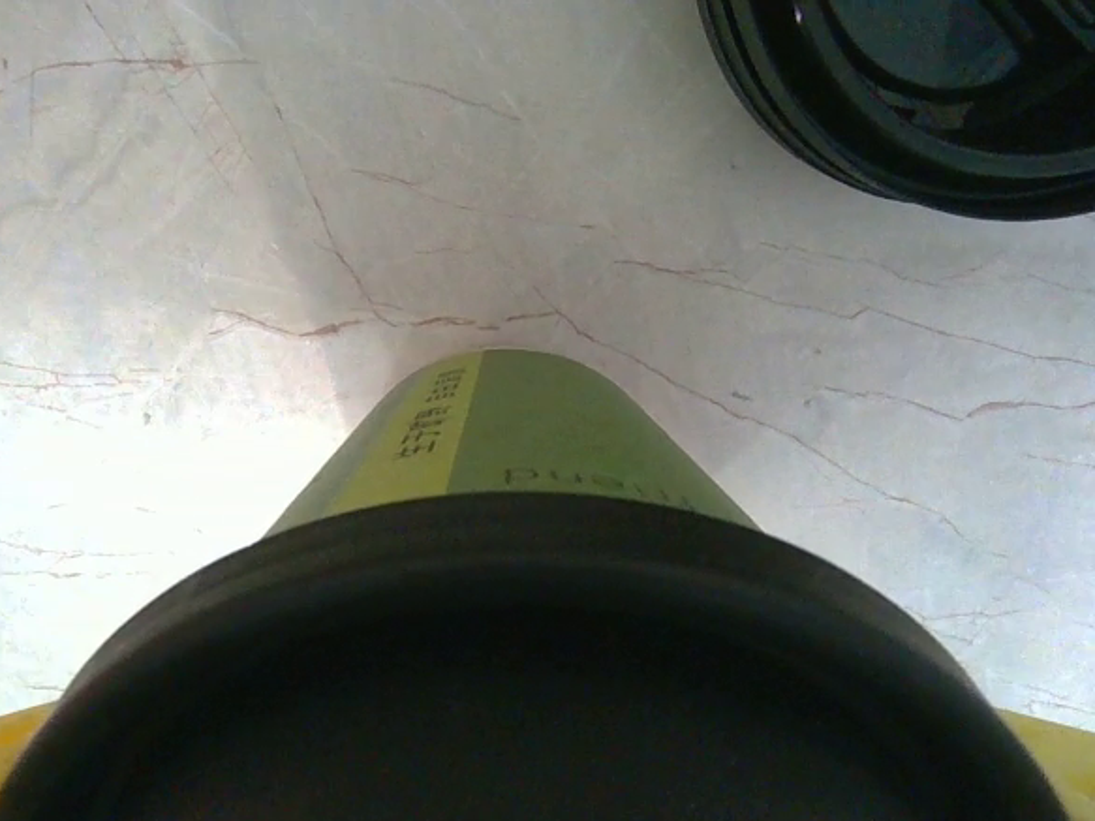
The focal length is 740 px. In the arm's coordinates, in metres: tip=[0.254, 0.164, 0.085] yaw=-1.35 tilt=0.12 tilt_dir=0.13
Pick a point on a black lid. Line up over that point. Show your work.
Black lid: pixel (947, 104)
Spot straight below the gripper: (490, 500)
Error right in the picture: about 0.069 m
Error up in the picture: about 0.077 m
Picture right, in the arm's axes = (cos(yaw), sin(yaw)) = (cos(-1.35), sin(-1.35)) = (0.219, -0.976)
Picture up, in the arm's axes = (-sin(yaw), cos(yaw)) = (0.976, 0.219)
Move = error right * picture right + error up * picture up = 0.069 * (0.219, -0.976) + 0.077 * (0.976, 0.219) = (0.090, -0.050) m
New position = tip + move = (0.254, 0.164) + (0.090, -0.050) = (0.344, 0.114) m
Length of the move = sqrt(0.090^2 + (-0.050)^2) = 0.103 m
Lined up before moving (within 0.02 m)? 0.103 >= 0.02, so no
